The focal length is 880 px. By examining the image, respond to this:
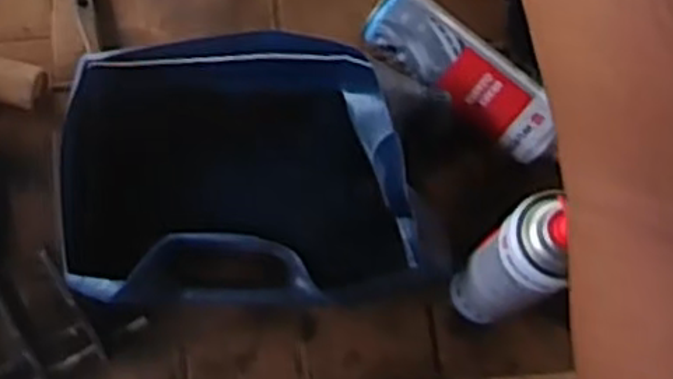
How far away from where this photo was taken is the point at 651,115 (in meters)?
0.257

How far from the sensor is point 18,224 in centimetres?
80.5

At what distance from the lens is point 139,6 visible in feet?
2.851

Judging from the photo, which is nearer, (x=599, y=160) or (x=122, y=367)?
(x=599, y=160)

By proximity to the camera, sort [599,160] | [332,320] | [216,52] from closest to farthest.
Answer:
[599,160]
[216,52]
[332,320]

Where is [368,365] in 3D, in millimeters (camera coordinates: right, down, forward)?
(28, 160, 814)

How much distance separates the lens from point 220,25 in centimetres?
86.6

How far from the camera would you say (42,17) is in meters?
0.872

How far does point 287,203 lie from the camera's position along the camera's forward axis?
827mm

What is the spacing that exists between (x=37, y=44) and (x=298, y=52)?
11.45 inches

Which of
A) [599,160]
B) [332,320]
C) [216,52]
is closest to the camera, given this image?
[599,160]

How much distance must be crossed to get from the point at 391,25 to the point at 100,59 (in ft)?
0.886

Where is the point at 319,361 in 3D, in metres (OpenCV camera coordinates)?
(-0.016, 0.156, 0.806)

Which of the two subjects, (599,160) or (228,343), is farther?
(228,343)

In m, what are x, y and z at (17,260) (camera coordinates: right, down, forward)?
(-0.299, 0.067, 0.803)

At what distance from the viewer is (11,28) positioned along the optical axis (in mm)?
869

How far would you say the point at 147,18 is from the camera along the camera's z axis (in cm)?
86.7

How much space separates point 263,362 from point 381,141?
23.2 cm

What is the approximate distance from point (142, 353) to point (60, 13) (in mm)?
347

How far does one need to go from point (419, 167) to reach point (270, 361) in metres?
0.223

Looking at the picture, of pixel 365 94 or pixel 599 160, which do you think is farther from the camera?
pixel 365 94

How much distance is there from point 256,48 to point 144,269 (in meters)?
0.211

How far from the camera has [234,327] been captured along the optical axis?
31.86 inches
